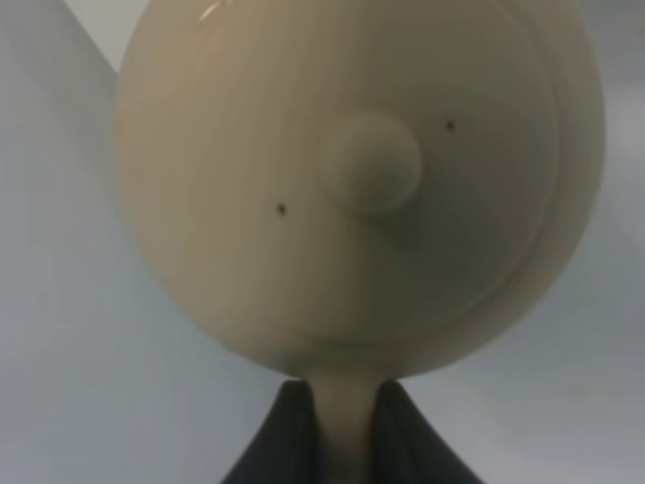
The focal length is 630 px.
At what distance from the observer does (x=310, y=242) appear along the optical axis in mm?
101

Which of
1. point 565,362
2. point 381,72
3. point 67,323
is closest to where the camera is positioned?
point 381,72

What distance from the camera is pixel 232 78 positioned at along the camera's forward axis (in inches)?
3.87

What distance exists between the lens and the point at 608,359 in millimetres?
185

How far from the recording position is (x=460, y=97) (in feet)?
0.323

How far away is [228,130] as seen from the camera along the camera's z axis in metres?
0.100

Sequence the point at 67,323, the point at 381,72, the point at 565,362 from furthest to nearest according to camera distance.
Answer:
the point at 67,323, the point at 565,362, the point at 381,72

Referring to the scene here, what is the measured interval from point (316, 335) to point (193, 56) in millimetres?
50

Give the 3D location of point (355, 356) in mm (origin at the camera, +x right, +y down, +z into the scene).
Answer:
(6, 20, 109)

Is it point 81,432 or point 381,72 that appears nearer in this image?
point 381,72

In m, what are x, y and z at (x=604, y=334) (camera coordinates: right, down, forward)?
(0.081, 0.027, 0.181)

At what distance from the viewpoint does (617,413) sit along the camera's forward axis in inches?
7.59

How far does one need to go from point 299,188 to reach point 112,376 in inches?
7.87

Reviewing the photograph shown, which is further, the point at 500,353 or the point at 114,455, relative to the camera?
the point at 114,455

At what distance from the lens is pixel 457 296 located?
4.24 inches

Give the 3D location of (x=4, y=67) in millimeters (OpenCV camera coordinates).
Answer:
(-129, -71, 261)

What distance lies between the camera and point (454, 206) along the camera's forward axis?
4.00 inches

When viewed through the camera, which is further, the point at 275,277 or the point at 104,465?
the point at 104,465

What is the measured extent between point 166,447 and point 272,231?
0.663ft

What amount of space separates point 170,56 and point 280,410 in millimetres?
61

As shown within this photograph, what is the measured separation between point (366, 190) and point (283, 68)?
2.2 centimetres

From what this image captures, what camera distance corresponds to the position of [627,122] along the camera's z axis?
0.488 feet

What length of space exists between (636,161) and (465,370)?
0.098 m
